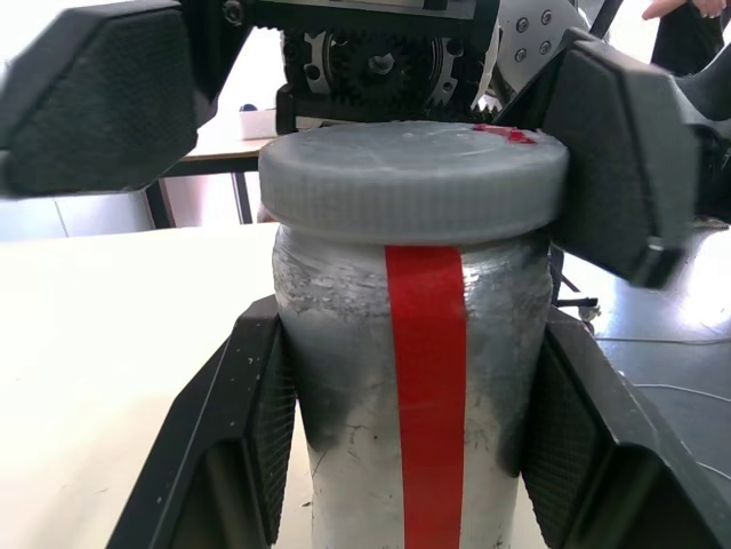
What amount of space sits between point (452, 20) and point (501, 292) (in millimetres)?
72

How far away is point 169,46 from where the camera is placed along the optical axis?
0.237 feet

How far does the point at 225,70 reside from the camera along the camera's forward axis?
0.100 m

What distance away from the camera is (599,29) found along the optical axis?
204 mm

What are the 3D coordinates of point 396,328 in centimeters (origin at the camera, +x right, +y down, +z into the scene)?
(0.4, 0.7, 6.1)

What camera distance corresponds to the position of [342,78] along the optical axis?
0.379 feet

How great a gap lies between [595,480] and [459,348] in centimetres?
2.5

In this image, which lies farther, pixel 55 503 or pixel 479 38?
pixel 55 503

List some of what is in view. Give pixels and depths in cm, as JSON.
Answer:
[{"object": "lid", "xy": [414, 176], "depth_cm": 5.6}, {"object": "jar", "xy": [417, 379], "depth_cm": 6.4}]

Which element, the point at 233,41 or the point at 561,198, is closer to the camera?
the point at 561,198

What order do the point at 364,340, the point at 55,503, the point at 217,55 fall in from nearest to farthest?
the point at 364,340, the point at 217,55, the point at 55,503

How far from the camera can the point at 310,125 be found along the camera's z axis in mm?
124

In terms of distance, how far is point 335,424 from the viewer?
73mm

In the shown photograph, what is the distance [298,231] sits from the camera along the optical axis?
65mm

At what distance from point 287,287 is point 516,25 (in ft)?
0.622

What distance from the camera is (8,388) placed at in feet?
1.121

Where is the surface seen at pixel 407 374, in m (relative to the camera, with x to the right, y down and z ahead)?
(0.006, 0.014, 0.064)

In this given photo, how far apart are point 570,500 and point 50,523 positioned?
277 mm
